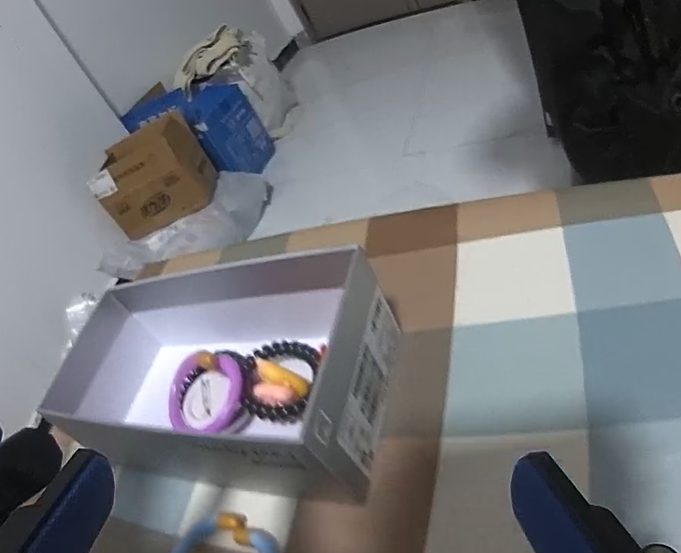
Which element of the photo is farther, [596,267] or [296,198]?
[296,198]

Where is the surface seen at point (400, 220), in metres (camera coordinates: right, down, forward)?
(0.040, -0.037, 0.315)

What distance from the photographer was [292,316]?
0.256 m

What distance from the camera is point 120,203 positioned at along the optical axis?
1.105 meters

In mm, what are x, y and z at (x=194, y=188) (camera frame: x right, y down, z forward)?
(-351, -217, 1111)

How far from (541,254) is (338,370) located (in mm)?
138

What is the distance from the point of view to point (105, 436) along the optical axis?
21.0 centimetres

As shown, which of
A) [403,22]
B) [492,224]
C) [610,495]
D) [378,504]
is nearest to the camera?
[610,495]

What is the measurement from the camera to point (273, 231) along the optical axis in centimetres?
118.2

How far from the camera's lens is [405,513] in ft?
0.578

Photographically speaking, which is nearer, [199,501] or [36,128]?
[199,501]

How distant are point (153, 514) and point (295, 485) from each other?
0.099 metres

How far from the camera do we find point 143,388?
0.296 meters

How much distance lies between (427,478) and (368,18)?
249.4 centimetres

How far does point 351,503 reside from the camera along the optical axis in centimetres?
18.6

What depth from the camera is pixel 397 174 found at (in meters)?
1.154

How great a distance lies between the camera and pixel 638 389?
0.169m

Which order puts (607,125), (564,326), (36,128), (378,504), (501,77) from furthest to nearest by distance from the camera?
(501,77)
(36,128)
(607,125)
(564,326)
(378,504)

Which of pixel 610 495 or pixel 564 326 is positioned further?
pixel 564 326

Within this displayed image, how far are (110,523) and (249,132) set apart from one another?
1.301 m

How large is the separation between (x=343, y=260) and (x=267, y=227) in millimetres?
1012

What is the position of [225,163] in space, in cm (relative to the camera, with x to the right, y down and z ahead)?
(-32.2, -32.4, 130.5)

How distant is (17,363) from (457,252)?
1.045 meters
